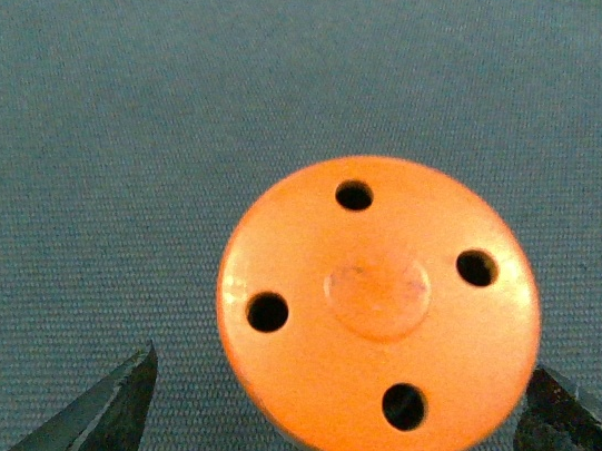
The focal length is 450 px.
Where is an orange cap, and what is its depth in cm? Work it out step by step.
Location: (380, 310)
Edge pixels: (263, 196), (494, 428)
Size in pixels = √((494 − 263)² + (428 − 196)²) = 327 px
Real size ≈ 5.4 cm
Depth = focal length × real size / size in pixels = 450 × 5.4 / 327 = 7.4 cm
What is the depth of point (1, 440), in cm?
12.8
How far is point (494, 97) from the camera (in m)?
0.185
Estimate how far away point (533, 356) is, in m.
0.075
